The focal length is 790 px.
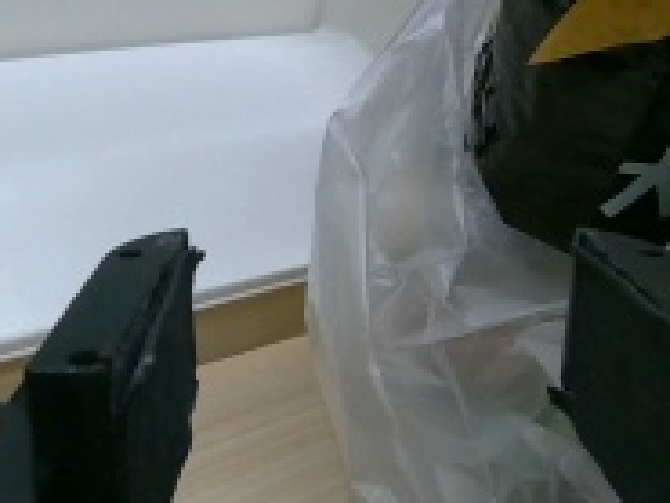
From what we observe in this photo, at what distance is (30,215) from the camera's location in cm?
28.9

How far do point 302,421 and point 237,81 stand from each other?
0.658ft

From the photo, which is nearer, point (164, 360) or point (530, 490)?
point (164, 360)

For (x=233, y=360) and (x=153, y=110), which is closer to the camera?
(x=233, y=360)

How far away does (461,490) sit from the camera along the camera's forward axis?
0.510 ft

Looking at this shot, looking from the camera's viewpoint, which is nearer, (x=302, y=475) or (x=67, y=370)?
(x=67, y=370)

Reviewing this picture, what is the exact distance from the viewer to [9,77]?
1.154 feet

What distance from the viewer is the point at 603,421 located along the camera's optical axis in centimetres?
9.3

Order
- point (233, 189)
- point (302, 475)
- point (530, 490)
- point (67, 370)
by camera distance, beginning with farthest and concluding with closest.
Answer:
point (233, 189)
point (302, 475)
point (530, 490)
point (67, 370)

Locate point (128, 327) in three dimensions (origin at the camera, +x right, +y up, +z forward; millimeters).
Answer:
(-20, -7, 75)

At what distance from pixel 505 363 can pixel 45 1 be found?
0.30 meters

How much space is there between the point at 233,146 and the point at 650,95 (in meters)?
0.22

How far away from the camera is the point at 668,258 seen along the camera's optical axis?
0.09 meters

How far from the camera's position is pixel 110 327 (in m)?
0.07

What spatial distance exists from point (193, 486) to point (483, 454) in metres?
0.10

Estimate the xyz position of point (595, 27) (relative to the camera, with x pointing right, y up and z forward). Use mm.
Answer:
(52, 45, 157)

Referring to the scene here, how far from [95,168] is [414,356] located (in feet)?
0.68

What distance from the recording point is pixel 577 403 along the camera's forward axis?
0.10 metres

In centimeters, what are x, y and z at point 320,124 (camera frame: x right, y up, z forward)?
(-0.7, 6.0, 37.3)

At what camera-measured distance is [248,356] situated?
262 millimetres

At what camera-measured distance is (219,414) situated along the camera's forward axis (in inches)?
9.56

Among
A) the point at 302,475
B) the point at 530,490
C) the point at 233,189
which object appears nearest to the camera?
the point at 530,490
